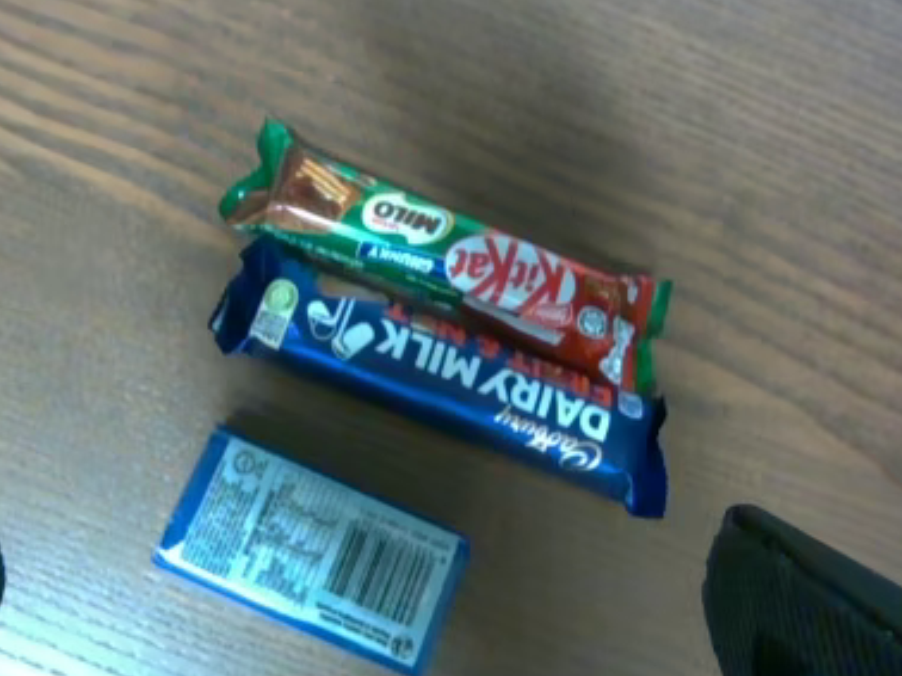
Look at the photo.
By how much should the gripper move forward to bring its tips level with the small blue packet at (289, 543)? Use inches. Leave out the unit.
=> 3.1
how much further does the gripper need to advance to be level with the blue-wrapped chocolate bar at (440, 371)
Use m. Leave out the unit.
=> 0.119
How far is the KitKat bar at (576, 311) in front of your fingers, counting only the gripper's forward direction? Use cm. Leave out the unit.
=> 13.3
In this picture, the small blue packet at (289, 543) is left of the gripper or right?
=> left
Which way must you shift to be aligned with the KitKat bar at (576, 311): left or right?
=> right
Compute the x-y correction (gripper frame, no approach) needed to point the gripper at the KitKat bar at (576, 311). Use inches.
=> right 2.7; down 1.6
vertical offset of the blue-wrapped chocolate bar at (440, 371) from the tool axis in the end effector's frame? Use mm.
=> down 53
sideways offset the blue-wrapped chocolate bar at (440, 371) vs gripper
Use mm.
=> right 27
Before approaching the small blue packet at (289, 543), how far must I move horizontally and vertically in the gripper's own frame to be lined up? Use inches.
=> left 0.6; down 3.1
